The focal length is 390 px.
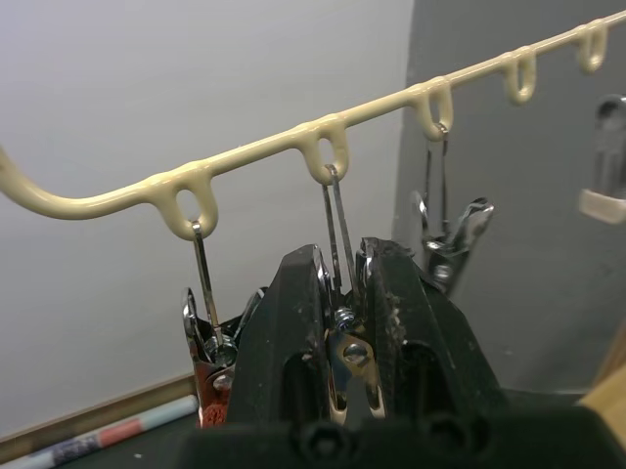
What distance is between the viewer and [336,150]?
0.111 m

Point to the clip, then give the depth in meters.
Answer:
(342,332), 0.097 meters

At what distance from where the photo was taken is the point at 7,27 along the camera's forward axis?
0.582 meters

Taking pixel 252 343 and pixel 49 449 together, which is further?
pixel 49 449

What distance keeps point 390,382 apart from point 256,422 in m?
0.026

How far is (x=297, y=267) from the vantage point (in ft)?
0.283

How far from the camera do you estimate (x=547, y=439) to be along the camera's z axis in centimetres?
4.4

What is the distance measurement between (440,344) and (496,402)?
0.038 ft

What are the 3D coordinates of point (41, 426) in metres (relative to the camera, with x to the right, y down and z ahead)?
(-0.633, 0.452, 0.859)

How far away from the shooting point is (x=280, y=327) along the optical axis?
0.069 metres

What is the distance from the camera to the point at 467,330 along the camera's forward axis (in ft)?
0.220

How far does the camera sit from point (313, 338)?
0.221 ft

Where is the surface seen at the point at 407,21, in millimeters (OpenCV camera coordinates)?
(210, -483, 870)

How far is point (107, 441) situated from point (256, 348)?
1.055 metres

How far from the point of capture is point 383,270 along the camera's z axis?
82 millimetres

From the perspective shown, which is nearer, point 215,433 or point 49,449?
point 215,433

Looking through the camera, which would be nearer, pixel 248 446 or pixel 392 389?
pixel 248 446
